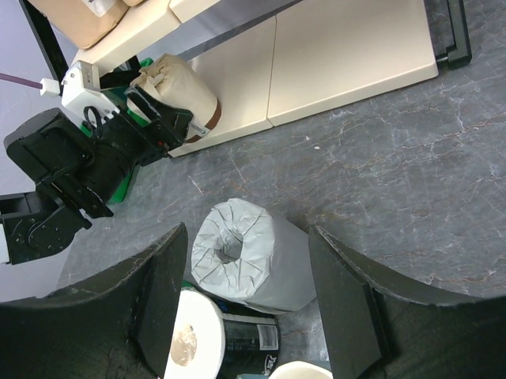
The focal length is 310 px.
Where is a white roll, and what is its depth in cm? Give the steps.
Location: (250, 256)
Opposite edges: (241, 303), (276, 214)
Size in the image = √((276 − 241)² + (303 − 214)²) = 96 px
Real size ≈ 9.0 cm
Distance = focal length × real size / size in the image = 310 × 9.0 / 96 = 29.1 cm
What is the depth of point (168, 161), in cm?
63.1
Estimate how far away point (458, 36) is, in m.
0.34
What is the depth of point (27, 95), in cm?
73.7
